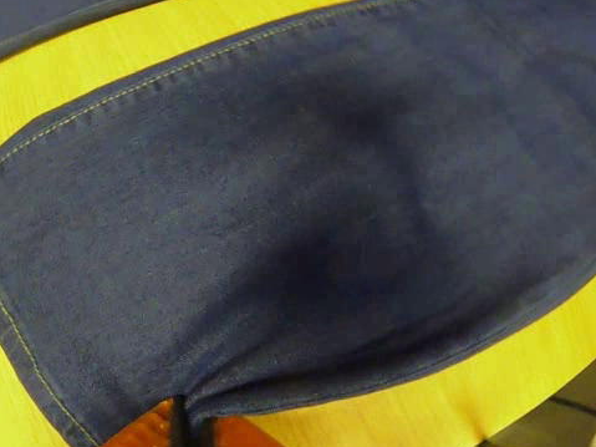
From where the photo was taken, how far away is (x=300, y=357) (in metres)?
0.129

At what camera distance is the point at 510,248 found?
0.496 ft

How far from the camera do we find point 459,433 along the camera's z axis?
132 mm

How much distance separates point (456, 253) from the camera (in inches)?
5.84

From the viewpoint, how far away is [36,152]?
143 millimetres

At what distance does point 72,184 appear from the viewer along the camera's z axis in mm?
141

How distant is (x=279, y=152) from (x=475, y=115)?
0.100 m

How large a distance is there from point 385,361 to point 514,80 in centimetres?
17.9

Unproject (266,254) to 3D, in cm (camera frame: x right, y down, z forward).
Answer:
(-1.1, 1.3, 14.1)

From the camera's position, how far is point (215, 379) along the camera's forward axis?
123 mm

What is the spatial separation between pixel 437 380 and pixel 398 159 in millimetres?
99

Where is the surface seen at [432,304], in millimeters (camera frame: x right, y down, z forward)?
(51, 32, 141)

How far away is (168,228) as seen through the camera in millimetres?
140

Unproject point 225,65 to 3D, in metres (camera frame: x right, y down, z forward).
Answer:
(-0.029, -0.081, 0.165)

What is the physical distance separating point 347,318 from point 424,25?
0.590 ft

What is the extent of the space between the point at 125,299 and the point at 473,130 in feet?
0.559

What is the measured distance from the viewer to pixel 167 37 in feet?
0.570

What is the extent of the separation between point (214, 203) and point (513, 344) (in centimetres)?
14.1
